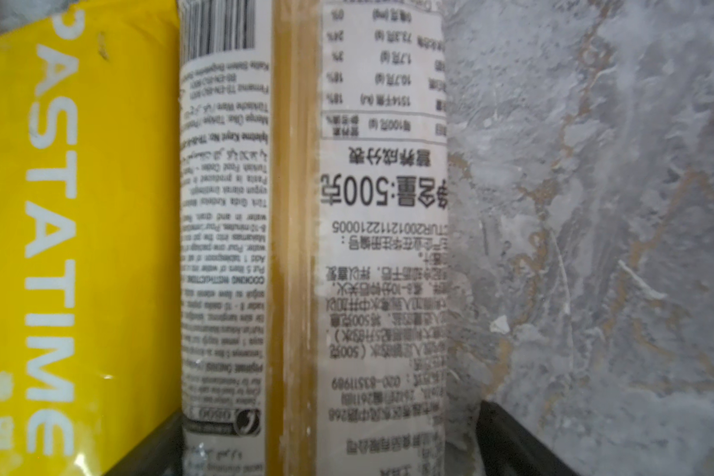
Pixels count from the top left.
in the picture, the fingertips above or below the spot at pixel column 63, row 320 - Below.
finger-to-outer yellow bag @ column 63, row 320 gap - 3 in.
